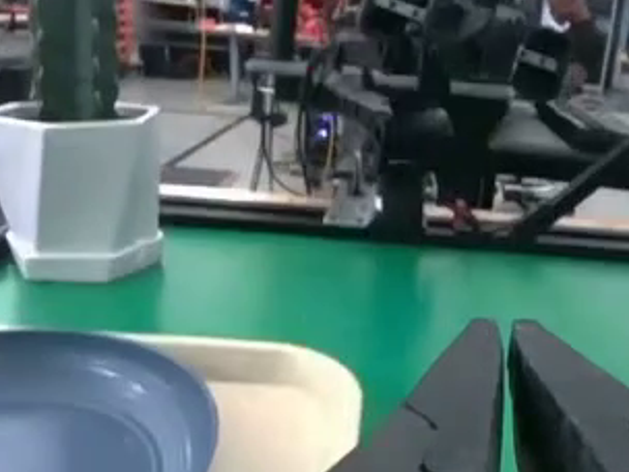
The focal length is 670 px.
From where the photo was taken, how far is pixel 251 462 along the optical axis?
385 mm

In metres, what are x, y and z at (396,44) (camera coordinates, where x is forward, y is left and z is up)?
(0.719, -0.089, 0.207)

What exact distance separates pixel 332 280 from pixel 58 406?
1.024 feet

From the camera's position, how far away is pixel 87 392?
1.380 ft

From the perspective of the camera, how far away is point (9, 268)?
0.684m

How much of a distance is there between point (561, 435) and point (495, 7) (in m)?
0.535

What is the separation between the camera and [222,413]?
43.6cm

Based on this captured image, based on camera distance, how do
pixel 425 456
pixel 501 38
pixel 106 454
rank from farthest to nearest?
1. pixel 501 38
2. pixel 106 454
3. pixel 425 456

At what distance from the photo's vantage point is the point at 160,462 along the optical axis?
36.6cm

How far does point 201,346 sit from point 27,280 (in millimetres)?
250

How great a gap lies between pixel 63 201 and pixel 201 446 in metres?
0.341

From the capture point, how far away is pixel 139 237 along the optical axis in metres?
0.674

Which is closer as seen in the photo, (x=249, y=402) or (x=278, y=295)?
(x=249, y=402)

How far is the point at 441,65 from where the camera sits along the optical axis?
2.236ft

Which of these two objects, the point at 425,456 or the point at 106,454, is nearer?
the point at 425,456

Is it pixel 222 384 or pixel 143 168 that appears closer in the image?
pixel 222 384

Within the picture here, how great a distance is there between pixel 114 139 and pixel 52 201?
7.3cm

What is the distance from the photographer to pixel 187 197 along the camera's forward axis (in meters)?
0.864

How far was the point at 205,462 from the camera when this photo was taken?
334 millimetres

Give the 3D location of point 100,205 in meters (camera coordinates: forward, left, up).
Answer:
(0.634, 0.183, 0.027)

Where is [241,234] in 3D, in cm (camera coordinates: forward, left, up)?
(79.0, 7.9, 0.1)

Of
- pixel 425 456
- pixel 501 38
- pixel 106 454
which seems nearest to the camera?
pixel 425 456

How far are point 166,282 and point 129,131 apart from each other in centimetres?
14.1
